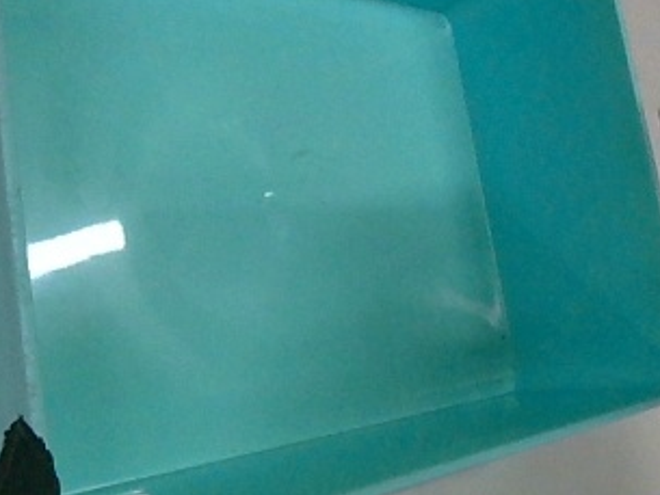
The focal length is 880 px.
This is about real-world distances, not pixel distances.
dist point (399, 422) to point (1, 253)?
Best guess: 229 mm.
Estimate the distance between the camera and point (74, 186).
318 mm, roughly.
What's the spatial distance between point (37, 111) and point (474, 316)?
The distance is about 245 mm.
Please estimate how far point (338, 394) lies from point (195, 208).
Somewhere around 103 mm.
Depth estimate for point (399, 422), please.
It's about 393 mm away.
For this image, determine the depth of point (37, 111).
Around 313 mm.
